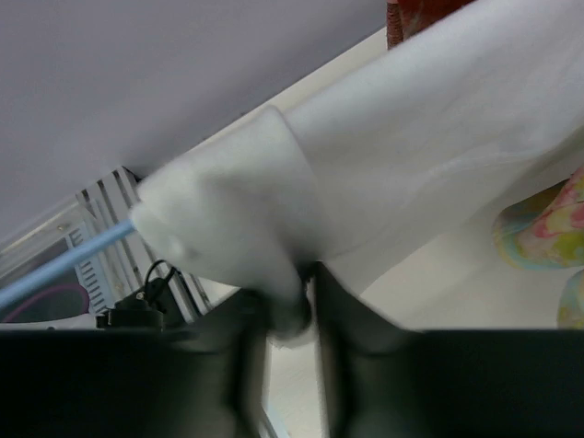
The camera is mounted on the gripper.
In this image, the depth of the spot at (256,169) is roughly 3.9 inches.
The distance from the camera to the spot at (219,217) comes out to 3.8 inches.
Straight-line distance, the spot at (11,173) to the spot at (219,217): 21.5 inches.
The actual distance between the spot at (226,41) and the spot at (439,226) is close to 17.8 inches.
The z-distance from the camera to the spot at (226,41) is 20.0 inches.
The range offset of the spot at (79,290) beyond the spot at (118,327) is 7.5 inches.
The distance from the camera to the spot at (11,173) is 19.5 inches.
